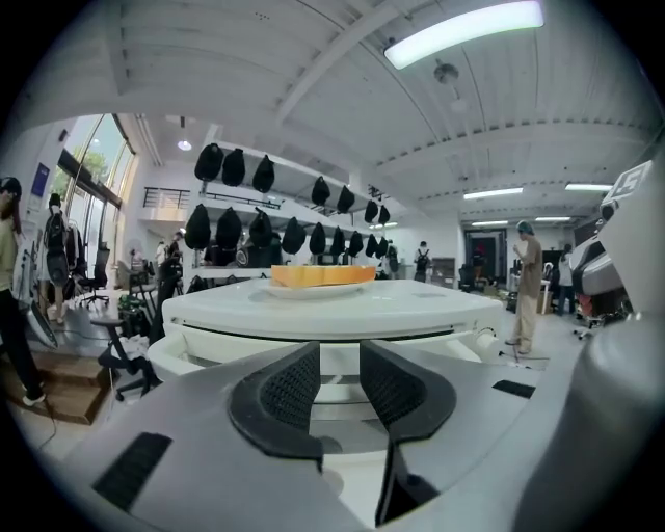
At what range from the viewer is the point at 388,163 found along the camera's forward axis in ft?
8.222

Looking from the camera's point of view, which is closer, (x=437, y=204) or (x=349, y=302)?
(x=349, y=302)

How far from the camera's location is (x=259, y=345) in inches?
4.55

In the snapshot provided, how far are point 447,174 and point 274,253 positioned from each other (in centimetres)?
355.5

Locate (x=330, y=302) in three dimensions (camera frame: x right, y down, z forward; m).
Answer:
(-0.006, 0.043, 0.175)

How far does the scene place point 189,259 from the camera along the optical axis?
69.6cm

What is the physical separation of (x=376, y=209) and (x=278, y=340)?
1.856 metres

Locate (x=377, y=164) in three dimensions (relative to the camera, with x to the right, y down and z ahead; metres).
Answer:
(0.771, -1.894, 2.622)

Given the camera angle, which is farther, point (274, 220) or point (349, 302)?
point (274, 220)

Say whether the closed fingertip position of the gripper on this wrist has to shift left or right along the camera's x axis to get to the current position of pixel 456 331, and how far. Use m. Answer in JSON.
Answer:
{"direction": "right", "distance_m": 0.122}

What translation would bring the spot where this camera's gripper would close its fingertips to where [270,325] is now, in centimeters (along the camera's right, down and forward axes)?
(-6.8, 0.2, 2.2)

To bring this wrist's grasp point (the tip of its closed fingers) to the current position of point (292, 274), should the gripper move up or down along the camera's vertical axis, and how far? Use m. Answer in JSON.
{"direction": "up", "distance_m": 0.044}

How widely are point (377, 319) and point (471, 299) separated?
0.487ft

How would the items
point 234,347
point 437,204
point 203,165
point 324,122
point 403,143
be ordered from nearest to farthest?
point 234,347 → point 203,165 → point 324,122 → point 403,143 → point 437,204

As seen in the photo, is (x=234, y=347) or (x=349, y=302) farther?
(x=349, y=302)

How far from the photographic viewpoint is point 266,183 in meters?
0.960

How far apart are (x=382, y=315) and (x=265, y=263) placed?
1.127 metres

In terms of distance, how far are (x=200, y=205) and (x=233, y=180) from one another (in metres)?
0.267

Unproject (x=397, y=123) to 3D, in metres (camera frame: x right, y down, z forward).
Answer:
(0.800, -1.876, 1.579)

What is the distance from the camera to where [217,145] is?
0.717 meters

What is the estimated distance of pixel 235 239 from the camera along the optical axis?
845 millimetres

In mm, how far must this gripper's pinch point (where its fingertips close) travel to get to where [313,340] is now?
42

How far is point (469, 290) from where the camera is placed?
4.026 metres

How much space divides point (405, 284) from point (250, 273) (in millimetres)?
951

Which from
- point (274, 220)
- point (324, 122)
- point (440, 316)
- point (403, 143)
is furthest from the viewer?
point (403, 143)

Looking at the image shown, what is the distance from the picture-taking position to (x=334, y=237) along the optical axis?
140.9 cm

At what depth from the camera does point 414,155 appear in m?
2.126
